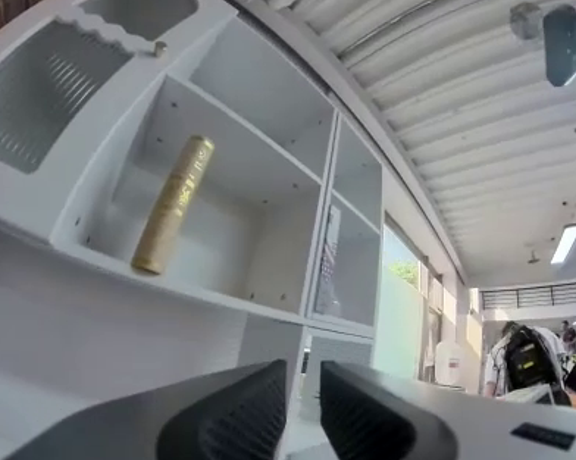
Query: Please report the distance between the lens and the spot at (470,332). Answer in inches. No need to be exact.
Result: 108
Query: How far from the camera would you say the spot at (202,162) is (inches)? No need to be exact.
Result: 13
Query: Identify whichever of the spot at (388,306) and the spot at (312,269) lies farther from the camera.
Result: spot at (388,306)
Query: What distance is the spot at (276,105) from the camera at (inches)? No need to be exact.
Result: 27
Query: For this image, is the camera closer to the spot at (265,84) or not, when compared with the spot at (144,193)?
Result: no
